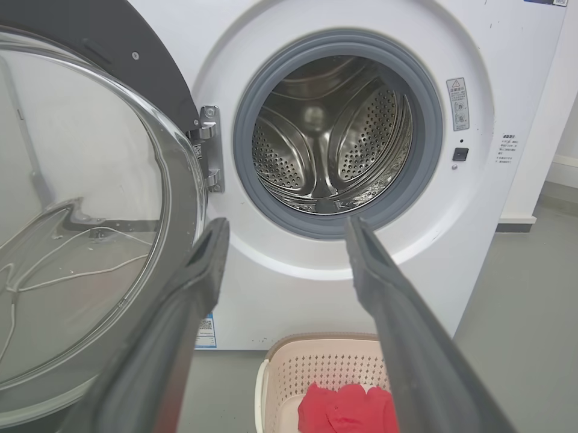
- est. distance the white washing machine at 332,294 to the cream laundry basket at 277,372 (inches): 7
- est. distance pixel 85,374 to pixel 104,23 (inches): 13
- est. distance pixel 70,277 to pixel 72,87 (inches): 7
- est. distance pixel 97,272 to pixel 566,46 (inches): 57
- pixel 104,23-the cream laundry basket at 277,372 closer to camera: pixel 104,23
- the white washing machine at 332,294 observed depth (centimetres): 60
